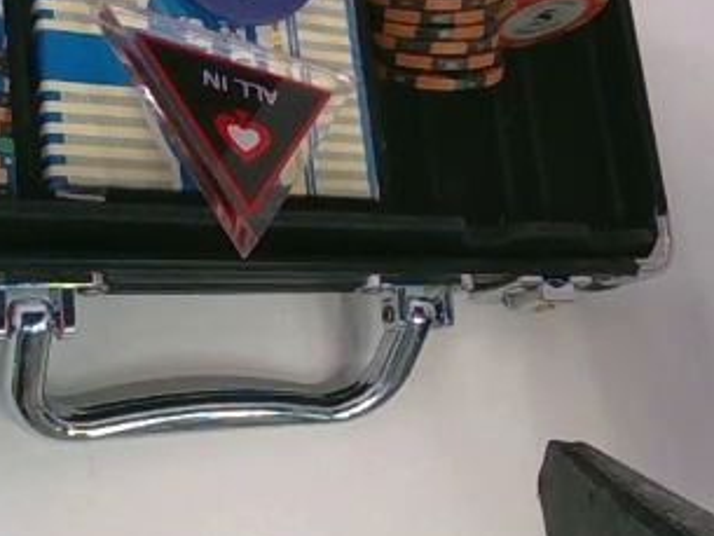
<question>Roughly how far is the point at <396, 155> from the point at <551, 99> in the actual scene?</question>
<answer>approximately 7.6 centimetres</answer>
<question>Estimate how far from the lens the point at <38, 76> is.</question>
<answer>approximately 23.3 centimetres</answer>
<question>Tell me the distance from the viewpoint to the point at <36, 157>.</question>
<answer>approximately 22.9 centimetres</answer>
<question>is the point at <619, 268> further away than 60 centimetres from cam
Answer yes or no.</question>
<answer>no</answer>
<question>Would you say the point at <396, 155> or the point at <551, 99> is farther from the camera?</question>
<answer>the point at <551, 99></answer>
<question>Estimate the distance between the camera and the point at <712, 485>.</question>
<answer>approximately 35.7 centimetres</answer>
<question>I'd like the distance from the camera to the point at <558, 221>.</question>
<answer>approximately 31.9 centimetres</answer>
